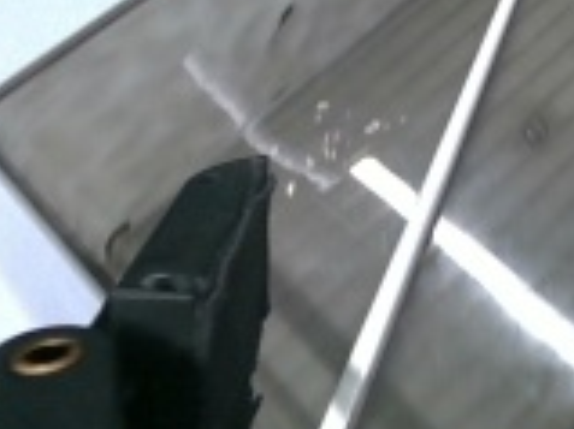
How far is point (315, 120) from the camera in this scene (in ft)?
0.89

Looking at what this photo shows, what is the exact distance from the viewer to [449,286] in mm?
232

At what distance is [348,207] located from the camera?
0.827ft

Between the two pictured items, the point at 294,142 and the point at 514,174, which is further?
the point at 294,142

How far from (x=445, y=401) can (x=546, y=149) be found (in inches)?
3.42

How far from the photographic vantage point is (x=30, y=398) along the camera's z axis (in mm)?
64

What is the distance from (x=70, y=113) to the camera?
0.22m

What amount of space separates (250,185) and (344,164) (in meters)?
0.17

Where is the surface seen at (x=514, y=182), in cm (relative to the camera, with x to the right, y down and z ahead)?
(7.2, -1.0, 24.2)

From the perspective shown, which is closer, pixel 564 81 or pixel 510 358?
pixel 510 358

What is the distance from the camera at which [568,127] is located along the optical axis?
0.808ft

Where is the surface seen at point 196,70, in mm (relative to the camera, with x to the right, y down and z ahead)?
(-27, -45, 243)

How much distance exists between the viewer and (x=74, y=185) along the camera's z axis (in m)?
0.24

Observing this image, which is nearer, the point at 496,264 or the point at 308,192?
the point at 496,264

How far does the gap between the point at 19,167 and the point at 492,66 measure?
154 mm

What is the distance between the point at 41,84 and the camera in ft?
0.68

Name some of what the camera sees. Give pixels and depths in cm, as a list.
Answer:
- white stick (449, 160): 24.9 cm

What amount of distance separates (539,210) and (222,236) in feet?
0.58
